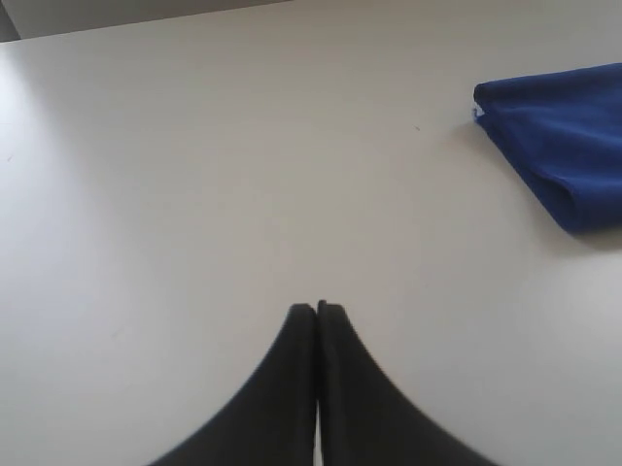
Q1. Distance of the spot at 435,137 from the lens in cm?
A1. approximately 39.1 cm

Q2. Distance of the spot at 39,26 from the lens in cm?
A2. approximately 67.4 cm

Q3. Distance of the spot at 173,341 from the lens in cm?
A3. approximately 26.5 cm

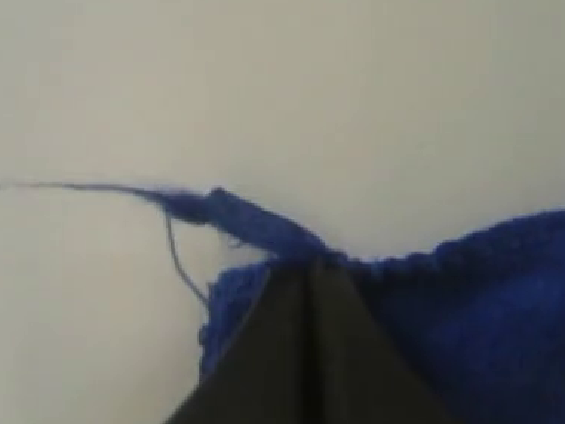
Q4. Distance of the spot at 281,288 from the lens in cm?
A4. approximately 10.6 cm

Q5. Distance of the spot at 162,234 from the lens in cm?
A5. approximately 13.7 cm

Q6. Distance of the spot at 332,137 from the lens in cm?
A6. approximately 13.4 cm

